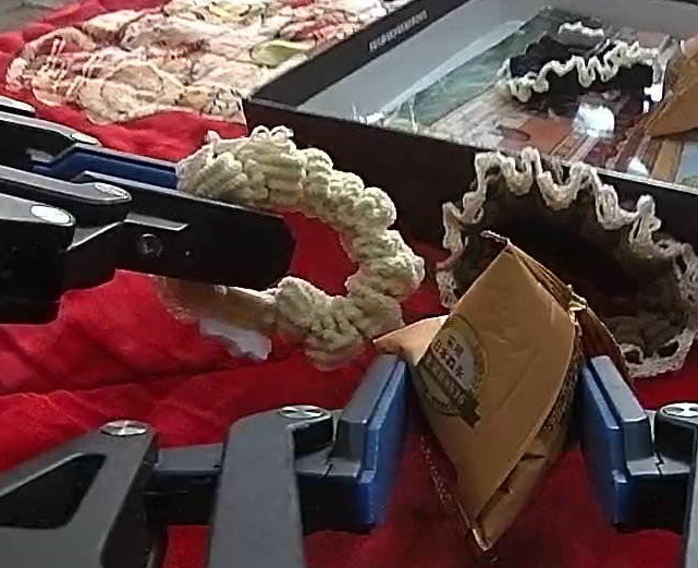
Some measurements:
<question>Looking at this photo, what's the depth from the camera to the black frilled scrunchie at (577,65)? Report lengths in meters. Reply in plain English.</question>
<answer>In this image, the depth of the black frilled scrunchie at (577,65) is roughly 0.312 m.</answer>
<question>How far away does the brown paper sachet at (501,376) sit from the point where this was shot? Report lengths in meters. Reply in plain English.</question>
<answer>The z-distance from the camera to the brown paper sachet at (501,376) is 0.132 m.</answer>
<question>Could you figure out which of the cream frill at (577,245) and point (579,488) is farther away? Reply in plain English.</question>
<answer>Of the cream frill at (577,245) and point (579,488), the more remote from the camera is the cream frill at (577,245).</answer>
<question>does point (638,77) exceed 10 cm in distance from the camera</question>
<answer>Yes</answer>
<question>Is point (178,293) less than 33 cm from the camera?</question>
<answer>Yes</answer>
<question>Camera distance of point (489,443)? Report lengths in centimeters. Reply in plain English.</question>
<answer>Along the camera's viewing axis, point (489,443) is 13.0 cm out.</answer>
